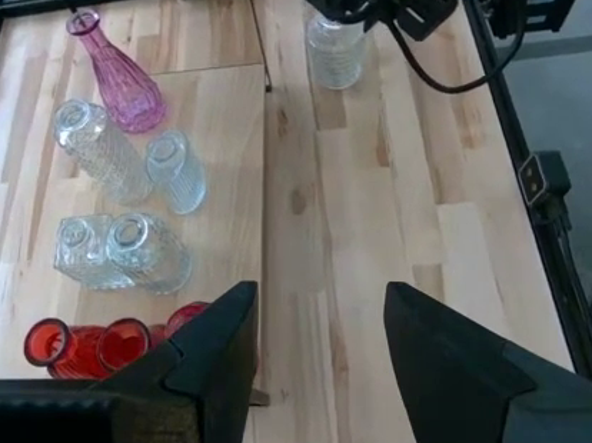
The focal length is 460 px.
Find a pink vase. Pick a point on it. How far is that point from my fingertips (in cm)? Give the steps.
Where the fingertips would meet: at (329, 303), depth ≈ 11.0 cm
Pink vase: at (132, 97), depth ≈ 53.4 cm
Forward = object depth - fingertip depth = 53.4 - 11.0 = 42.4 cm
Right of the fingertips ≈ -18.8 cm
Down from the fingertips ≈ -16.4 cm
Total distance = sqrt(forward^2 + right^2 + down^2) = sqrt(42.4^2 + (-18.8)^2 + (-16.4)^2) = 49.2 cm
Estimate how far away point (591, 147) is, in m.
1.456
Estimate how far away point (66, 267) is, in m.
0.426
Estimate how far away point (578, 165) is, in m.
1.438
